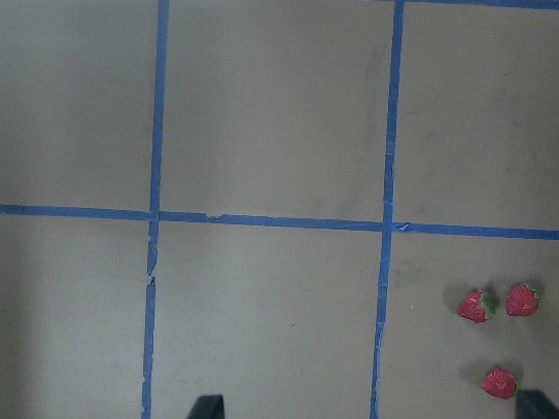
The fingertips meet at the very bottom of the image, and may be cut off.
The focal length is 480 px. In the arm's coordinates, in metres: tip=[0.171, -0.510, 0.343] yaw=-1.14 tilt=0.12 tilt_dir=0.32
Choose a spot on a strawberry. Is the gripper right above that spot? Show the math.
Strawberry: pixel (477, 308)
Going straight down, the gripper lands at: (342, 293)
Offset right in the picture ≈ 0.132 m
Offset up in the picture ≈ -0.014 m
Picture right, in the arm's axes = (cos(yaw), sin(yaw)) = (cos(-1.14), sin(-1.14)) = (0.418, -0.909)
Picture up, in the arm's axes = (-sin(yaw), cos(yaw)) = (0.909, 0.418)
Move = offset right × picture right + offset up × picture up = 0.132 × (0.418, -0.909) + (-0.014) × (0.909, 0.418) = (0.042, -0.126) m
Goal = tip + move = (0.171, -0.510) + (0.042, -0.126) = (0.213, -0.636) m
Length of the move = √(0.042² + (-0.126)²) = 0.133 m
Lined up (within 0.02 m)? 0.133 ≥ 0.02, so no
